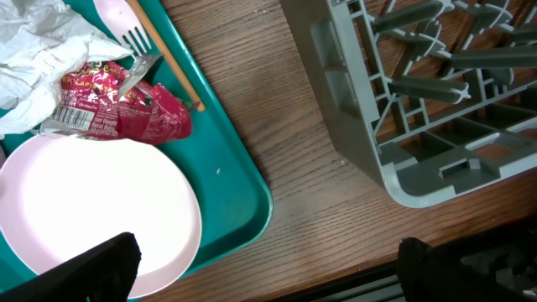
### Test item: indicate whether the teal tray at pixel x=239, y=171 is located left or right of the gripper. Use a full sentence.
To line up with the teal tray at pixel x=239, y=171, the gripper must shift left.

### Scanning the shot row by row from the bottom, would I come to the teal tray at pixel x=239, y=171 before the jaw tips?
No.

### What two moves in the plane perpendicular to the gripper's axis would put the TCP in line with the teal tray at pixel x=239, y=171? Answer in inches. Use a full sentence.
To center the teal tray at pixel x=239, y=171 on the tool axis, the gripper moves 1.1 inches to the left and 2.5 inches down.

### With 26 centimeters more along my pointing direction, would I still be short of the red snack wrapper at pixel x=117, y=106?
No.

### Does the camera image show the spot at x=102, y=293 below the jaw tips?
Yes.

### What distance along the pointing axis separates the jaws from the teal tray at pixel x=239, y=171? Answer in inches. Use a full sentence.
The gripper's remaining advance to be level with the teal tray at pixel x=239, y=171 is 6.3 inches.

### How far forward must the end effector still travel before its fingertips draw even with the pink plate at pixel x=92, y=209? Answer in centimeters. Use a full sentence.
Along the gripper's pointing direction, the pink plate at pixel x=92, y=209 lies ahead of the fingertips by 14.8 centimeters.

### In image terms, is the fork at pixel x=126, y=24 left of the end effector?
Yes.

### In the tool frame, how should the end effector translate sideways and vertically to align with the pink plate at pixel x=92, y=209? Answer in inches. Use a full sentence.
The alignment correction needed for the pink plate at pixel x=92, y=209 in the end effector's frame is 7.0 inches to the left and 3.9 inches down.

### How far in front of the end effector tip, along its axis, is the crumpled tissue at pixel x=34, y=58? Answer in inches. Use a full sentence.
Moving straight along its axis, the tool tip reaches the level of the crumpled tissue at pixel x=34, y=58 after 5.2 inches.

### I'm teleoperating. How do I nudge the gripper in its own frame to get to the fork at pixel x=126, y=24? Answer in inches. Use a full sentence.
Measured from the fingertips in the gripper's frame, the fork at pixel x=126, y=24 lies 4.5 inches to the left, 2.7 inches up and 6.7 inches forward.

